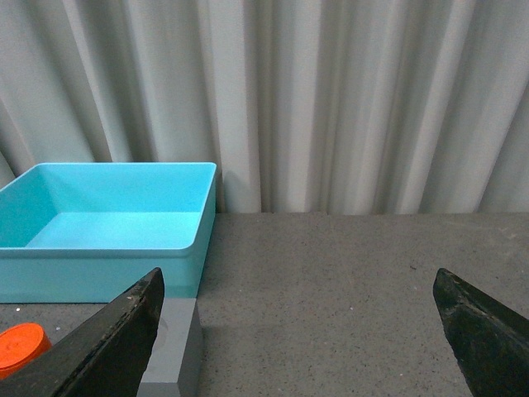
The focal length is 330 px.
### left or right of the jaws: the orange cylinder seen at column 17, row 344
left

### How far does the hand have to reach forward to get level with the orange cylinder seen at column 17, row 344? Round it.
about 11 centimeters

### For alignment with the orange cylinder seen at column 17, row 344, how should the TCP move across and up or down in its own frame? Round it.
23 centimeters left, 19 centimeters down

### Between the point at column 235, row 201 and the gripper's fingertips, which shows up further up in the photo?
the point at column 235, row 201

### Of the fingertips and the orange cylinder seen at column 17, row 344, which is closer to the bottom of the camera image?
the orange cylinder seen at column 17, row 344

